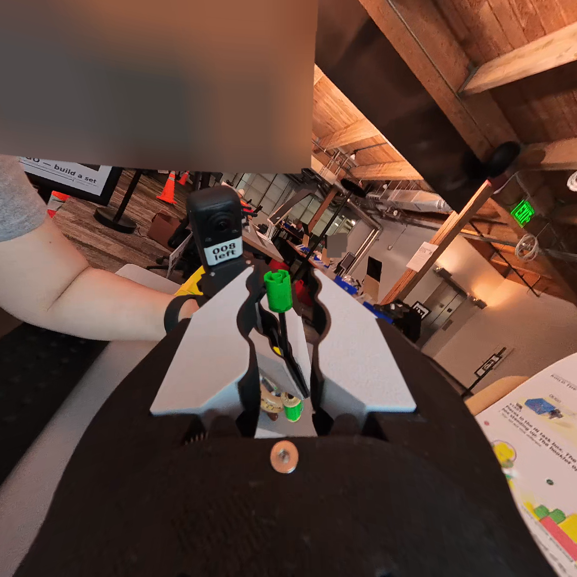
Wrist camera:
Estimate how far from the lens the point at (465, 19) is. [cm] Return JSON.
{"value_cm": 224.3}
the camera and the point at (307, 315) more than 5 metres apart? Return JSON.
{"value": false}
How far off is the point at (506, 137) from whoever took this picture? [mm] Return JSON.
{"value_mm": 2966}
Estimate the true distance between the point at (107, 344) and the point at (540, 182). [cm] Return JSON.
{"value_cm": 499.2}
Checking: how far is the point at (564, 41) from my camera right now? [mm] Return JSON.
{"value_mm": 1843}
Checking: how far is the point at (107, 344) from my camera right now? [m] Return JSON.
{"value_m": 0.397}
